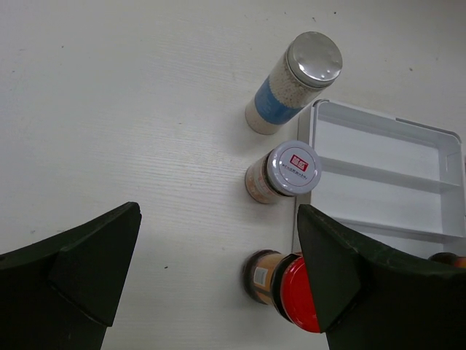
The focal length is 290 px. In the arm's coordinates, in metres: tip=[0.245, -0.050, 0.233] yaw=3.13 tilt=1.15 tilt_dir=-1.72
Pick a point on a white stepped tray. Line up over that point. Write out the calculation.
White stepped tray: pixel (392, 182)
Going straight down, the gripper lands at: (174, 233)
Error right in the picture ≈ 0.334 m
Error up in the picture ≈ 0.082 m
Picture right, in the arm's axes = (cos(yaw), sin(yaw)) = (cos(3.13), sin(3.13)) = (-1.000, 0.012)
Picture up, in the arm's axes = (-sin(yaw), cos(yaw)) = (-0.012, -1.000)
Move = error right × picture right + error up × picture up = 0.334 × (-1.000, 0.012) + 0.082 × (-0.012, -1.000) = (-0.335, -0.078) m
New position = tip + move = (0.245, -0.050) + (-0.335, -0.078) = (-0.090, -0.128) m
Distance to move = √((-0.335)² + (-0.078)²) = 0.344 m
Lined up already (within 0.02 m)? 0.344 ≥ 0.02, so no
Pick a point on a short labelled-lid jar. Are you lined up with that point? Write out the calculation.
Short labelled-lid jar: pixel (288, 171)
Going straight down, the gripper lands at: (174, 233)
Error right in the picture ≈ 0.109 m
Error up in the picture ≈ 0.062 m
Picture right, in the arm's axes = (cos(yaw), sin(yaw)) = (cos(3.13), sin(3.13)) = (-1.000, 0.012)
Picture up, in the arm's axes = (-sin(yaw), cos(yaw)) = (-0.012, -1.000)
Move = error right × picture right + error up × picture up = 0.109 × (-1.000, 0.012) + 0.062 × (-0.012, -1.000) = (-0.110, -0.061) m
New position = tip + move = (0.245, -0.050) + (-0.110, -0.061) = (0.135, -0.111) m
Distance to move = √((-0.110)² + (-0.061)²) = 0.126 m
Lined up (within 0.02 m)? 0.126 ≥ 0.02, so no
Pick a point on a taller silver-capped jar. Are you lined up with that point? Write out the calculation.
Taller silver-capped jar: pixel (309, 65)
Going straight down, the gripper lands at: (174, 233)
Error right in the picture ≈ 0.108 m
Error up in the picture ≈ 0.154 m
Picture right, in the arm's axes = (cos(yaw), sin(yaw)) = (cos(3.13), sin(3.13)) = (-1.000, 0.012)
Picture up, in the arm's axes = (-sin(yaw), cos(yaw)) = (-0.012, -1.000)
Move = error right × picture right + error up × picture up = 0.108 × (-1.000, 0.012) + 0.154 × (-0.012, -1.000) = (-0.110, -0.153) m
New position = tip + move = (0.245, -0.050) + (-0.110, -0.153) = (0.135, -0.203) m
Distance to move = √((-0.110)² + (-0.153)²) = 0.188 m
Lined up (within 0.02 m)? 0.188 ≥ 0.02, so no
